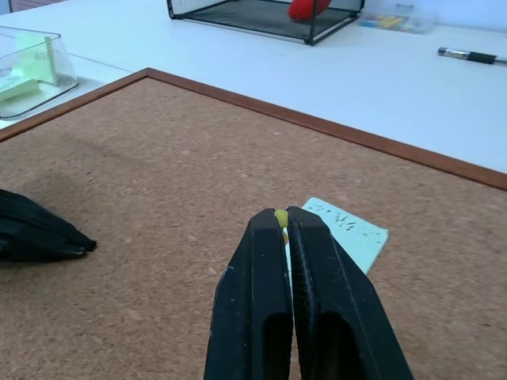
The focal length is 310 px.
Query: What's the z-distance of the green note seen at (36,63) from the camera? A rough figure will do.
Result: That's 36 cm.
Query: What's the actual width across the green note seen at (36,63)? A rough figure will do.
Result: It measures about 4 cm.
